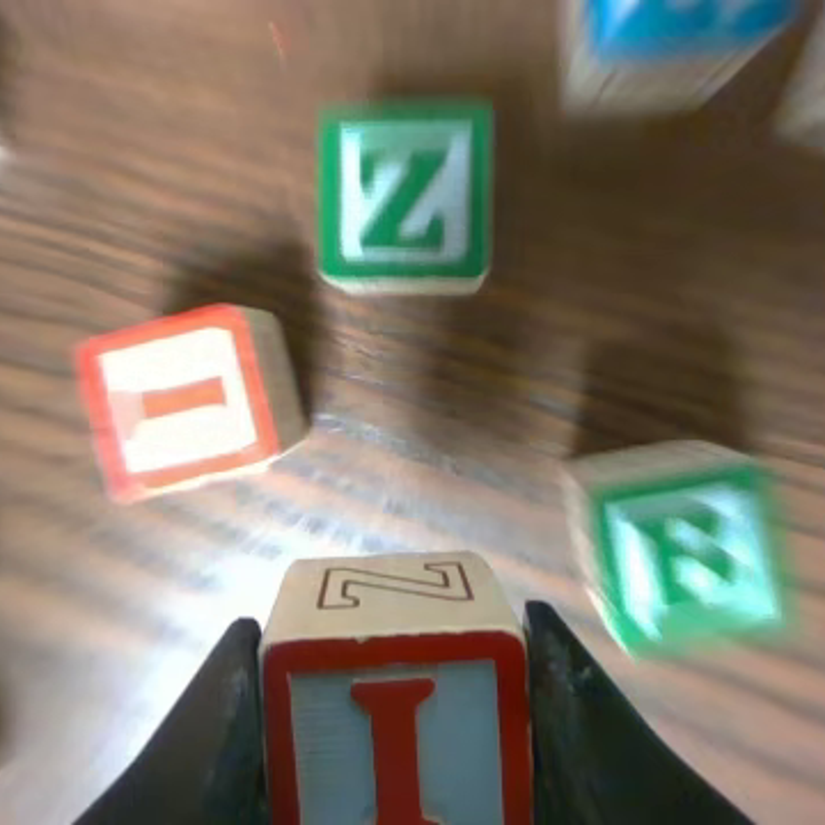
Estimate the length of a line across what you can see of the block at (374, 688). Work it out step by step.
True size ~ 2.8 cm
Edge pixels: (262, 688), (525, 688)
Apparent size = 525 - 262 = 263 px
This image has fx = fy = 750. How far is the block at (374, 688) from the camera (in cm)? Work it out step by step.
Distance = focal length * true size / apparent size = 750 * 2.8 / 263 = 8.0 cm
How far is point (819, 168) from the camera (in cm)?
15.3
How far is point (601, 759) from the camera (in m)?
0.061
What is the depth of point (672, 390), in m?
0.159
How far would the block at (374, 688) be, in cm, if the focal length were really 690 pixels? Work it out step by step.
Distance = focal length * true size / apparent size = 690 * 2.8 / 263 = 7.3 cm
